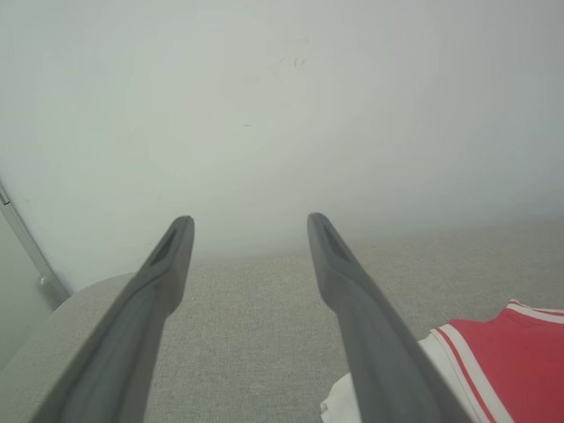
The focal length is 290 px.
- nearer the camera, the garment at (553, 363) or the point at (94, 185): garment at (553, 363)
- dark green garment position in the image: Not found.
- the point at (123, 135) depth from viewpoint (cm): 52.9
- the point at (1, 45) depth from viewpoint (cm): 45.3
